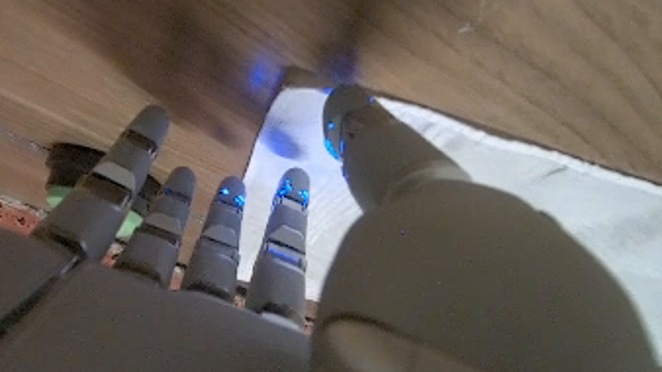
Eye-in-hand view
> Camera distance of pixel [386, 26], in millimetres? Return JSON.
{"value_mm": 131}
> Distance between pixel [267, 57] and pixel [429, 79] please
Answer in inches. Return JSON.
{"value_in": 2.1}
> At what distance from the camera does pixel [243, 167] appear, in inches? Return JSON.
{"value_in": 9.6}
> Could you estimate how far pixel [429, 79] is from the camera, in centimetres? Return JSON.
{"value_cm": 15.0}
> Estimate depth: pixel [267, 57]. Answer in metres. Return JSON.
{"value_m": 0.152}
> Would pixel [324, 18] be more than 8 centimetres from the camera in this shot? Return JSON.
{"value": true}
